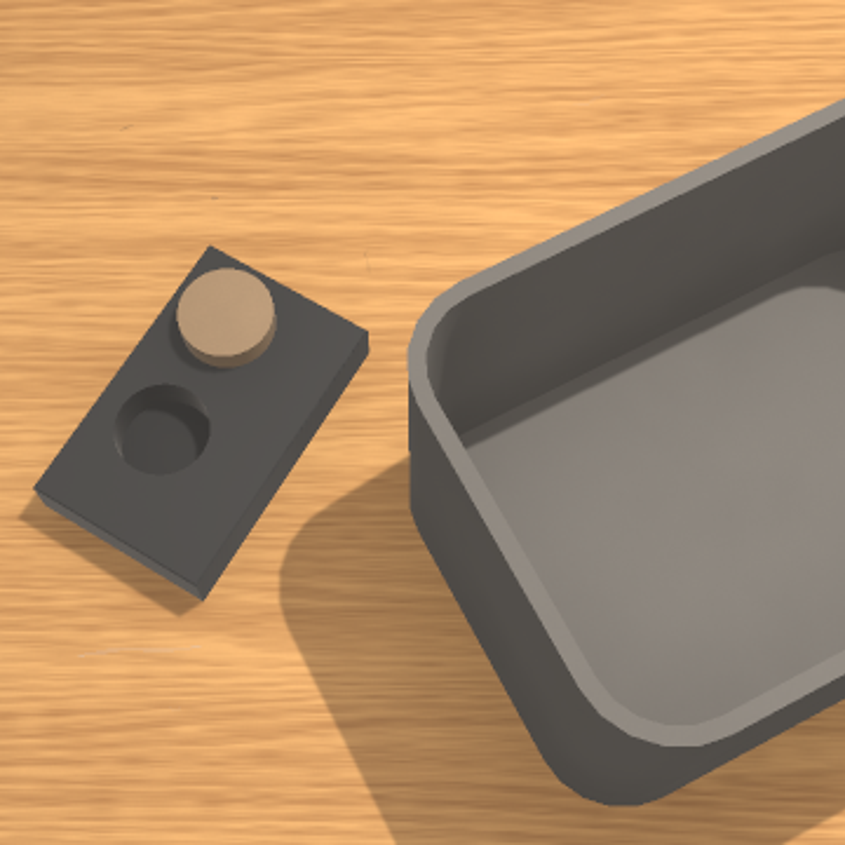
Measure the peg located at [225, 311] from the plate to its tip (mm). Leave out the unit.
8

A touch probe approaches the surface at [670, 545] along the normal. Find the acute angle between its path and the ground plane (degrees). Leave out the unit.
90

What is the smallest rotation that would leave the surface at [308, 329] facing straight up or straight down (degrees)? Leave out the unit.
0

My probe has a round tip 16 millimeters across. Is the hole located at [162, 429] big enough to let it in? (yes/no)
Yes

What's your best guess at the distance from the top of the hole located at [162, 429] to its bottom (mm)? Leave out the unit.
13

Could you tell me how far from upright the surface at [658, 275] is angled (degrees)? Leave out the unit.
0

